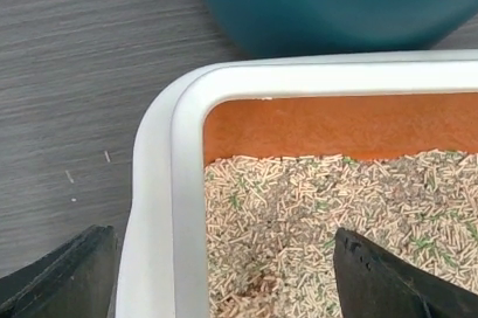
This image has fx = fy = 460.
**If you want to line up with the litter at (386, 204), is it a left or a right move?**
Right

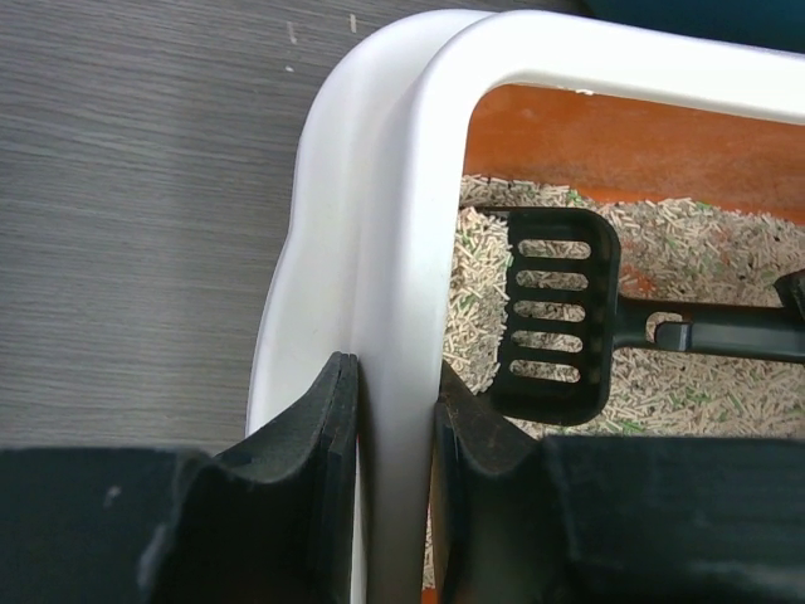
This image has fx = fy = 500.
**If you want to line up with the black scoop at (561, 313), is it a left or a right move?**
Right

